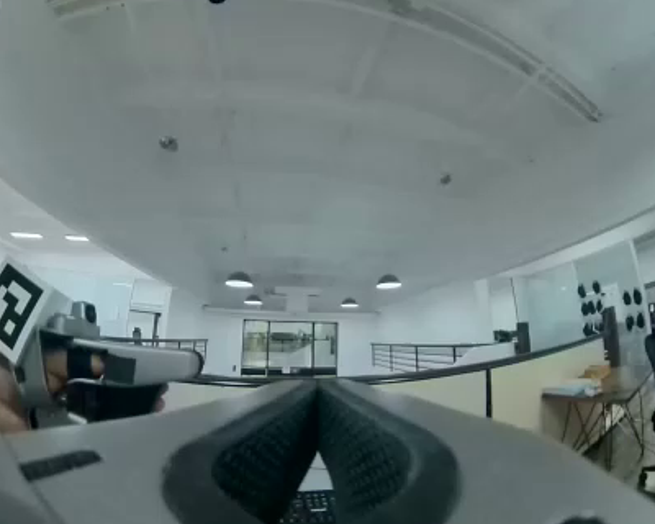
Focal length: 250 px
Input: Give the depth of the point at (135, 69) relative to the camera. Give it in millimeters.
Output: 1727 mm
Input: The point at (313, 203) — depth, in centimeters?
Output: 426 cm
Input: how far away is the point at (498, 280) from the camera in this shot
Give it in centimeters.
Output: 507 cm
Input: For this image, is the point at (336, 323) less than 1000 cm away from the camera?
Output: Yep
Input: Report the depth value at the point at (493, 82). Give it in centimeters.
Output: 202 cm
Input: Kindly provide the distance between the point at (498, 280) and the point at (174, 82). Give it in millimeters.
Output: 6818 mm
